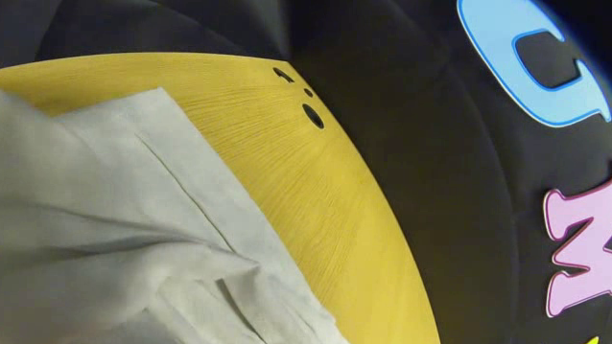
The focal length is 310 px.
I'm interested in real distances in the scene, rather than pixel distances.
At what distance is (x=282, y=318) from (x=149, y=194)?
0.126m

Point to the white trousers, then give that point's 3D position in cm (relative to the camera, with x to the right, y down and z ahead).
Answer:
(74, 247), at (-10.4, 3.6, 10.6)

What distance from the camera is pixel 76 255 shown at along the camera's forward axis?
0.106m

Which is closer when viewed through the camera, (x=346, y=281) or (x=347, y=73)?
(x=346, y=281)

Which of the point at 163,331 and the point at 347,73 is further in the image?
the point at 347,73

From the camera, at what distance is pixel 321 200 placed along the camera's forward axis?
0.364 m

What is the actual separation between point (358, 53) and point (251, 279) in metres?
0.471

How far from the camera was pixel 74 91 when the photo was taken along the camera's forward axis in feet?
0.557

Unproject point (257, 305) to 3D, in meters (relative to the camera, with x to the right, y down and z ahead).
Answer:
(-0.026, 0.093, 0.172)

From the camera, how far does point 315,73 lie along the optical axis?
559mm

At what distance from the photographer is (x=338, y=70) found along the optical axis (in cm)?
53.4

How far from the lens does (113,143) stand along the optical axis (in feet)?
0.548

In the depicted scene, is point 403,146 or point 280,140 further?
point 403,146

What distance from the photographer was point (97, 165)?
0.470 ft

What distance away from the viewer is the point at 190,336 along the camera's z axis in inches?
4.87

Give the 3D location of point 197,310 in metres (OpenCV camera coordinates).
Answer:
(-0.055, 0.084, 0.140)

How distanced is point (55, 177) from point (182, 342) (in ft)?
0.387

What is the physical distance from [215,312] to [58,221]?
103mm

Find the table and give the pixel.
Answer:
(332, 198)
